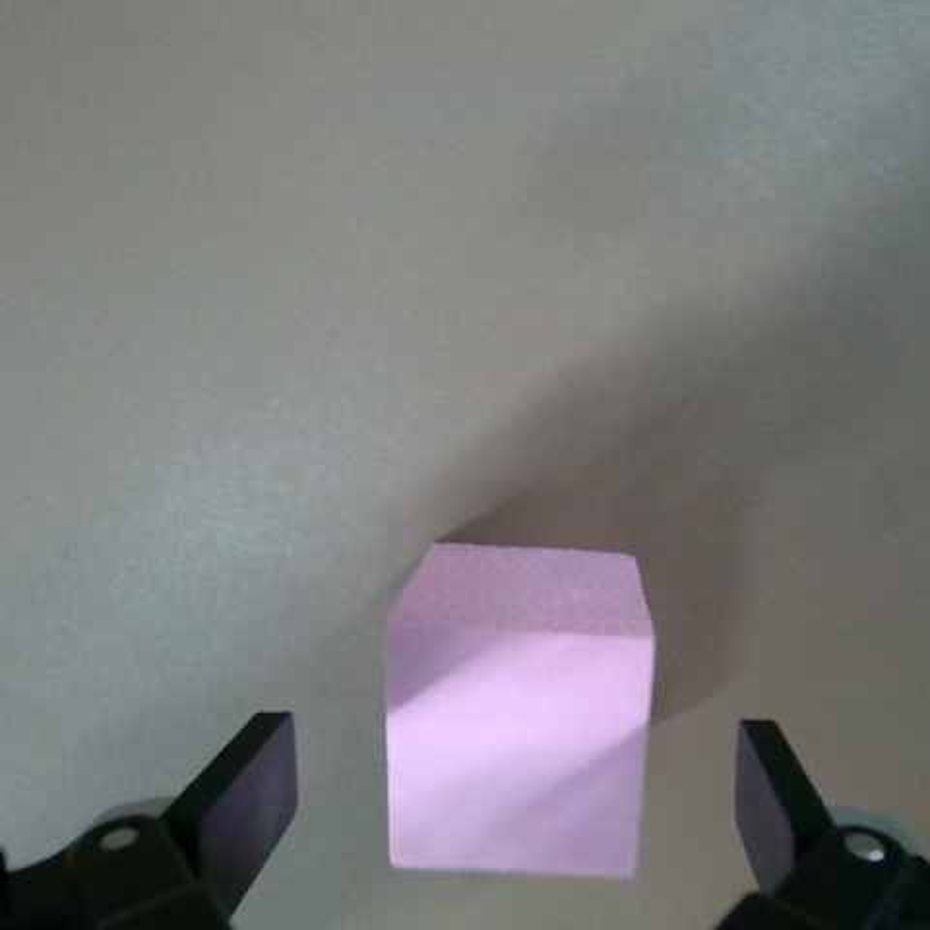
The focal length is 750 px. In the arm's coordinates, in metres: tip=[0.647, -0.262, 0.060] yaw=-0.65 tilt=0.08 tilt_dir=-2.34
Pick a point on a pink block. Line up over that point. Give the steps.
Pink block: pixel (516, 737)
Spot straight below the gripper: (517, 753)
Error right in the picture ≈ 0.000 m
Error up in the picture ≈ 0.004 m
Picture right, in the arm's axes = (cos(yaw), sin(yaw)) = (cos(-0.65), sin(-0.65)) = (0.796, -0.605)
Picture up, in the arm's axes = (-sin(yaw), cos(yaw)) = (0.605, 0.796)
Move = error right · picture right + error up · picture up = 0.000 · (0.796, -0.605) + 0.004 · (0.605, 0.796) = (0.002, 0.003) m
Goal = tip + move = (0.647, -0.262) + (0.002, 0.003) = (0.649, -0.259) m
Distance to move = √(0.002² + 0.003²) = 0.004 m
Lined up before moving (within 0.02 m)? 0.004 < 0.02, so yes
